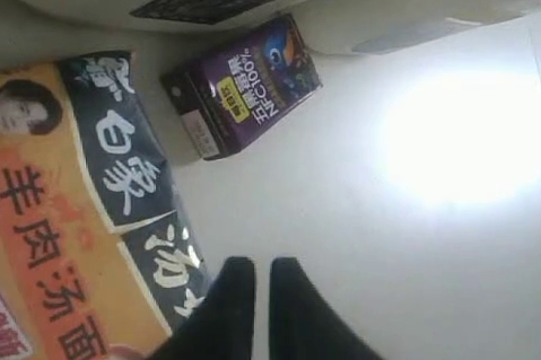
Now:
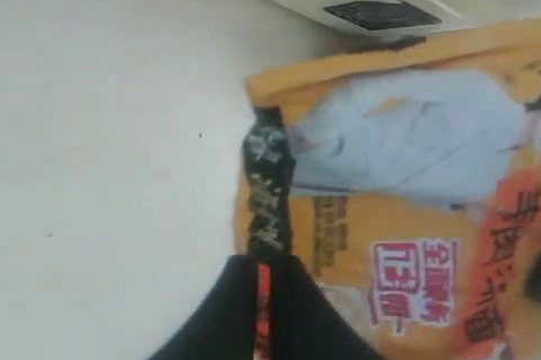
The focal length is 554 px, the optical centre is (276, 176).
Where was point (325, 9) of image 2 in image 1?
[133, 14]
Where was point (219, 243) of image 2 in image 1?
hidden
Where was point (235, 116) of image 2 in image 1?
hidden
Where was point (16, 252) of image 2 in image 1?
out of view
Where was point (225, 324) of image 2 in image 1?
on the gripper
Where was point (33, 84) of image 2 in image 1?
out of view
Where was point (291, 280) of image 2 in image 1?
on the gripper
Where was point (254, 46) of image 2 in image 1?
hidden
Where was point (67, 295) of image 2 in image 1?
out of view
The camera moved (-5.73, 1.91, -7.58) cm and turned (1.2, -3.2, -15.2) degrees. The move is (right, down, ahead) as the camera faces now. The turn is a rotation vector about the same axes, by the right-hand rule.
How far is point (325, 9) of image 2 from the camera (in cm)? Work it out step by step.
In image 1: (133, 14)
Lens distortion: small
Corrected for the turn = (133, 14) rotated by (-1.2, 3.2, 15.2) degrees = (211, 1)
Shift in x = 211 - 325 = -114 px
Pixels from centre = 211 - 276 = -65 px
Depth = (focal length * move right - pixels from centre * move ahead) / shift = (554 * (-5.73) - (-65) * (-7.58)) / (-114) = (-3174.42 - 492.7) / (-114) = -3667.12 / (-114) = 32.2 cm
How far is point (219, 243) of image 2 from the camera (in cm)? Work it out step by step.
In image 1: hidden, so can't triangulate
Depth by eye ~ 31.1 cm
